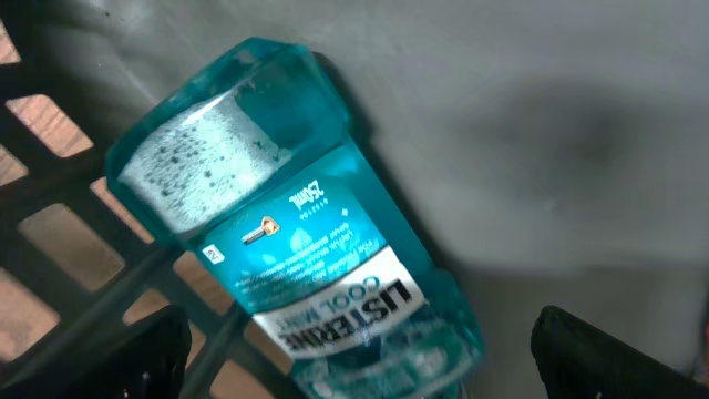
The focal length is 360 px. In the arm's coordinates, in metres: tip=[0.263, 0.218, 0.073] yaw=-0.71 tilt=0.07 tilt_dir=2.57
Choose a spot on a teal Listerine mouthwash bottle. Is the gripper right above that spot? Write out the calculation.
Teal Listerine mouthwash bottle: pixel (300, 237)
Going straight down, the gripper lands at: (360, 269)
Gap right in the picture ≈ -0.018 m
Gap up in the picture ≈ 0.012 m
Picture right, in the arm's axes = (cos(yaw), sin(yaw)) = (cos(-0.71), sin(-0.71)) = (0.758, -0.652)
Picture up, in the arm's axes = (-sin(yaw), cos(yaw)) = (0.652, 0.758)
Move = gap right · picture right + gap up · picture up = -0.018 · (0.758, -0.652) + 0.012 · (0.652, 0.758) = (-0.006, 0.021) m
Goal = tip + move = (0.263, 0.218) + (-0.006, 0.021) = (0.257, 0.239) m
Distance to move = √((-0.006)² + 0.021²) = 0.022 m
Lined up (within 0.02 m)? 0.022 ≥ 0.02, so no
